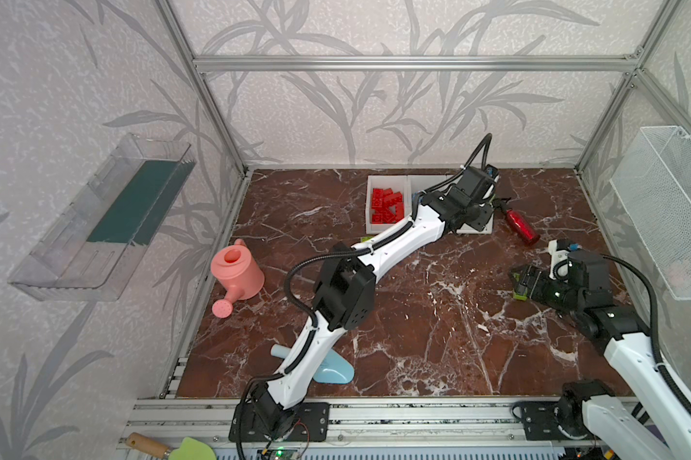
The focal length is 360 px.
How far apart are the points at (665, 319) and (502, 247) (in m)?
0.43
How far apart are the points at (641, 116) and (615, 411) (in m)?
0.76
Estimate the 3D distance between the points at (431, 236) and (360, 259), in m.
0.15
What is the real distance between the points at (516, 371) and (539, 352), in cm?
7.8
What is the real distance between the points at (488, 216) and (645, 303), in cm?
54.3
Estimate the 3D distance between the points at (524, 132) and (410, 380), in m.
0.83
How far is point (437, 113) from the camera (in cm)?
112.0
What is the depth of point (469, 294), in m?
0.94
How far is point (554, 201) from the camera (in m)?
1.14
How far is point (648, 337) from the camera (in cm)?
53.9
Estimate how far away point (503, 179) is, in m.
1.20
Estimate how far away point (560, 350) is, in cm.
84.7
